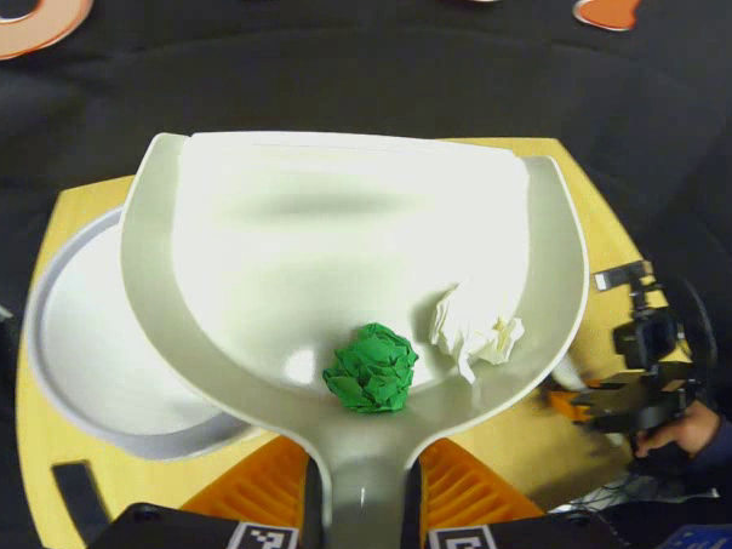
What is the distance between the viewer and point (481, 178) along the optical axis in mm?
177

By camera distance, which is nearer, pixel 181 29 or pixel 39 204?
pixel 181 29

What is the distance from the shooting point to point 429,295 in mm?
167

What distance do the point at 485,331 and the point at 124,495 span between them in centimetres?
50.3

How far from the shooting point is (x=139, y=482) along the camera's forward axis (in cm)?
36.3

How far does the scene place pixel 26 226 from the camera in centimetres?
54.6

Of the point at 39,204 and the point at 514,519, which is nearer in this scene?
the point at 514,519

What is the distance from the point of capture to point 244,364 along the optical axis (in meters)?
0.146

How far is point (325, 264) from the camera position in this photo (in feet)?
0.542

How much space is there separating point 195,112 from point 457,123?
17.28 inches

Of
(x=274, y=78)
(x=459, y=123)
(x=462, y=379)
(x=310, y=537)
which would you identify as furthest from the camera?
(x=459, y=123)

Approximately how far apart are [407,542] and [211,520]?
0.045 meters

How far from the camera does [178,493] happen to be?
36.5 cm

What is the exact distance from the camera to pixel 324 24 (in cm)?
37.4

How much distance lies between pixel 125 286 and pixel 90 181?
0.614 metres

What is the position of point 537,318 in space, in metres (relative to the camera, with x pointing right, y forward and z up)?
(0.073, 0.152, -0.021)

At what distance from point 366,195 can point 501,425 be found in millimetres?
413

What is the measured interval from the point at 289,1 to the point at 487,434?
2.080ft

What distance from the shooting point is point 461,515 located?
79mm

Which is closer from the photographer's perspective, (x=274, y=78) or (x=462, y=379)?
(x=462, y=379)

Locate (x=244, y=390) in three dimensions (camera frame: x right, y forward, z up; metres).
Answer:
(-0.044, 0.130, -0.048)

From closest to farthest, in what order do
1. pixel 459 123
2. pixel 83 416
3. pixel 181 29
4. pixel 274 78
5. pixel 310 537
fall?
pixel 310 537 → pixel 83 416 → pixel 181 29 → pixel 274 78 → pixel 459 123

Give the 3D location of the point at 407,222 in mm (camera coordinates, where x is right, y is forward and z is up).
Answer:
(19, 173, 27)
